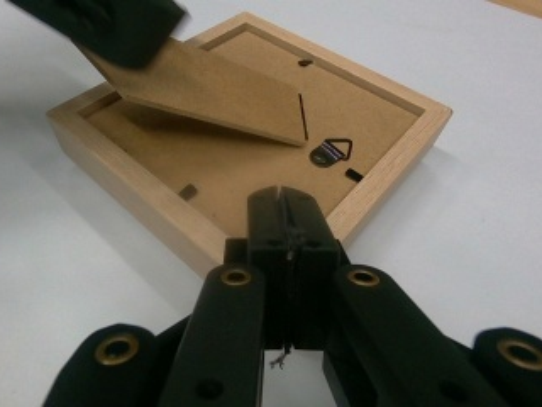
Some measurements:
Quick one: depth of the spot at pixel (317, 72)? A rough figure will do. About 18 cm
Where along the depth axis is the spot at pixel (327, 26), counting from the camera? A rough figure will do. About 26 cm
Compute the depth of the spot at pixel (266, 272) in camera coordinates. A rough figure will do. About 7 cm
What distance is there between the spot at pixel (327, 26) and the spot at pixel (342, 153)? A rough figure will do. About 15 cm
Which is farther away in this picture, the spot at pixel (297, 104) or the spot at pixel (378, 194)? The spot at pixel (297, 104)
Tell me if the spot at pixel (342, 153) is farther away than the spot at pixel (317, 234). Yes
Based on this photo, what's the distance between the spot at pixel (266, 272) and the spot at pixel (317, 72)? A rough figure will do. About 13 cm
Find the real distance, not the image one, between the spot at pixel (317, 234) and the spot at pixel (297, 104). A rough figure will do. About 9 cm
